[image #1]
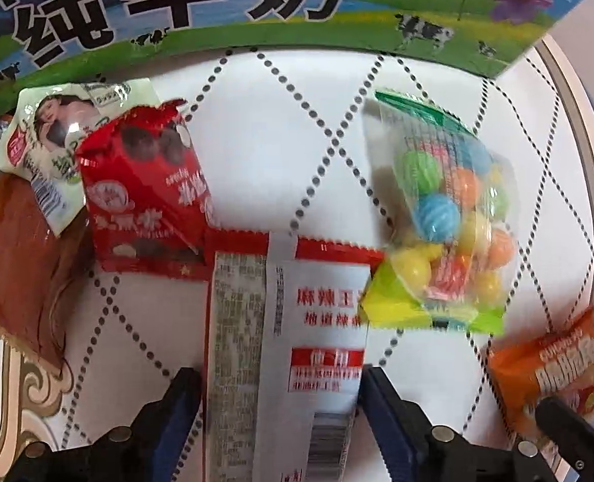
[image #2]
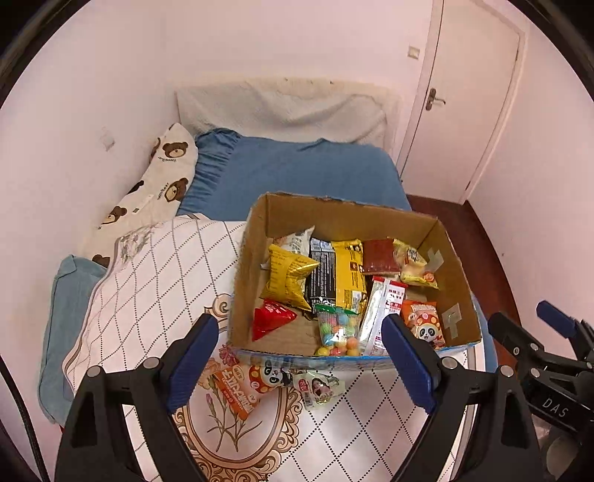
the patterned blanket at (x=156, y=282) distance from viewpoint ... 0.351 m
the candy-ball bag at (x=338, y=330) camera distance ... 0.287 m
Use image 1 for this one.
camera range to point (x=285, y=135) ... 0.108 m
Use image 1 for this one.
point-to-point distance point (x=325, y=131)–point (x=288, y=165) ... 0.020 m
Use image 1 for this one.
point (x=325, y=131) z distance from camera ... 0.110 m
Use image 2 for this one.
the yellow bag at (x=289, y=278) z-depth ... 0.299 m
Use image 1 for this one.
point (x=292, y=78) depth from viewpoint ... 0.112 m
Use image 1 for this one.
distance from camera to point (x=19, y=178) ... 0.086 m
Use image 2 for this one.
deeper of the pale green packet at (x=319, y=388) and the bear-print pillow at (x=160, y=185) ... the bear-print pillow
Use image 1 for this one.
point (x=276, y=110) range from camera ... 0.109 m
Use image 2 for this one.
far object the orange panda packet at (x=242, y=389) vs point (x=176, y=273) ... point (x=176, y=273)
